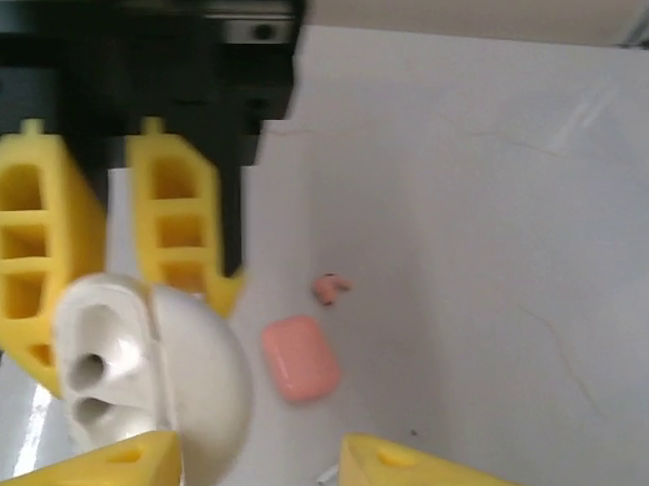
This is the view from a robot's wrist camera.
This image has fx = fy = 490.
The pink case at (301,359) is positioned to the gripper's right.
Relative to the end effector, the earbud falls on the right.
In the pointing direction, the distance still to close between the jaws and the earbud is 10.4 inches.
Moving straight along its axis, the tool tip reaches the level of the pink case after 8.0 inches.
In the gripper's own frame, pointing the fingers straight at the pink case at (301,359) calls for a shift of 1.2 inches right and 4.9 inches down.
